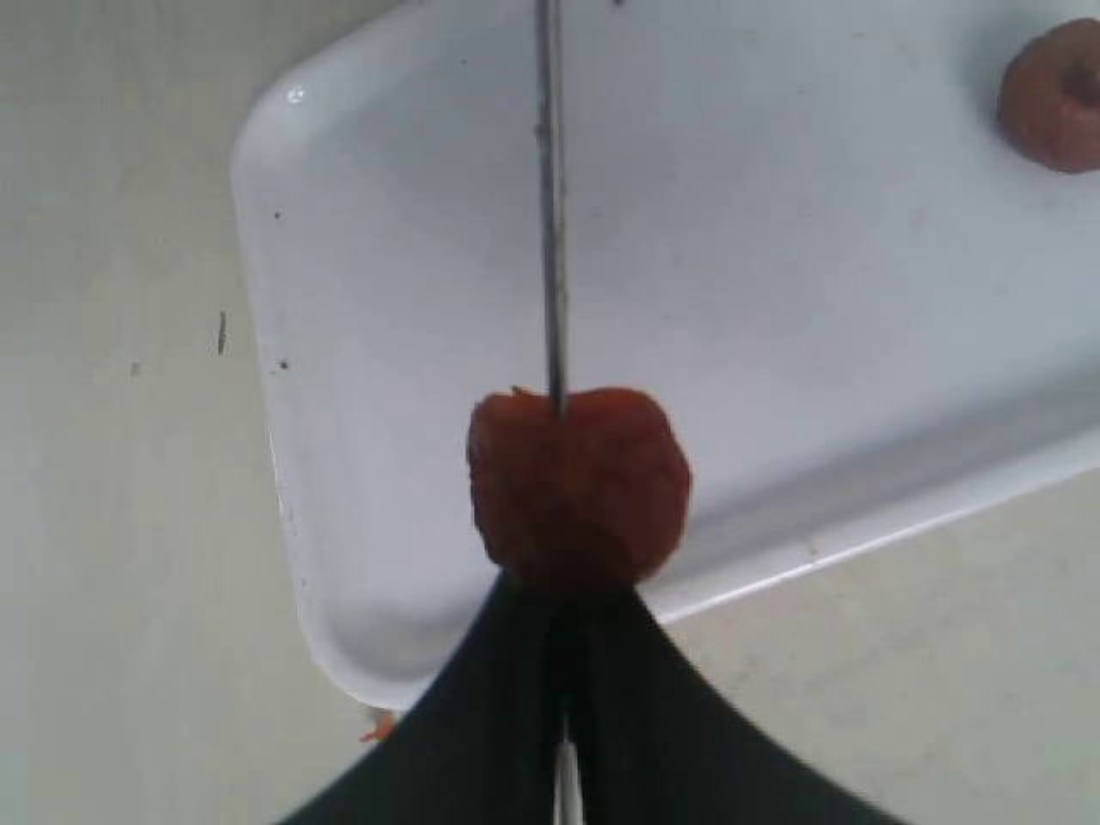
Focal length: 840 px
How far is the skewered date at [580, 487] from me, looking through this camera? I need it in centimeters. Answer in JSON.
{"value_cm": 9.8}

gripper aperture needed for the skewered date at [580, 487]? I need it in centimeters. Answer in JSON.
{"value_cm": 2.7}

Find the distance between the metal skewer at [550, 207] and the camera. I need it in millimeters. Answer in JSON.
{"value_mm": 223}

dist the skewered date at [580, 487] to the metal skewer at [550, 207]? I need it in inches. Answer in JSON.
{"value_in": 5.4}

